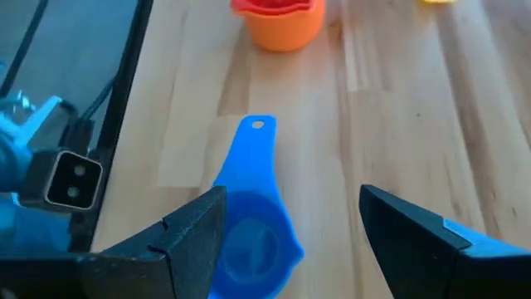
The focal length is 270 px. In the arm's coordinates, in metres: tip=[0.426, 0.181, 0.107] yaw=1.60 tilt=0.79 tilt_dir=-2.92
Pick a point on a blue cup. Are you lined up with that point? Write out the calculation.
Blue cup: at (248, 241)
Going straight down, the gripper lands at: (310, 230)
Gap right in the picture: about -0.044 m
Gap up in the picture: about -0.010 m
Picture right, in the arm's axes = (cos(yaw), sin(yaw)) = (cos(1.60), sin(1.60)) = (-0.029, 1.000)
Picture up, in the arm's axes = (-sin(yaw), cos(yaw)) = (-1.000, -0.029)
Move = gap right * picture right + gap up * picture up = -0.044 * (-0.029, 1.000) + (-0.010) * (-1.000, -0.029) = (0.011, -0.044) m
New position = tip + move = (0.426, 0.181) + (0.011, -0.044) = (0.437, 0.137) m
Distance to move = sqrt(0.011^2 + (-0.044)^2) = 0.045 m
Lined up (within 0.02 m)? 0.045 >= 0.02, so no
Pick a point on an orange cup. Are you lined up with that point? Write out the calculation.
Orange cup: at (280, 20)
Going straight down, the gripper lands at: (310, 230)
Gap right in the picture: about -0.013 m
Gap up in the picture: about 0.165 m
Picture right, in the arm's axes = (cos(yaw), sin(yaw)) = (cos(1.60), sin(1.60)) = (-0.029, 1.000)
Picture up, in the arm's axes = (-sin(yaw), cos(yaw)) = (-1.000, -0.029)
Move = gap right * picture right + gap up * picture up = -0.013 * (-0.029, 1.000) + 0.165 * (-1.000, -0.029) = (-0.165, -0.018) m
New position = tip + move = (0.426, 0.181) + (-0.165, -0.018) = (0.261, 0.163) m
Distance to move = sqrt((-0.165)^2 + (-0.018)^2) = 0.166 m
Lined up (within 0.02 m)? 0.166 >= 0.02, so no
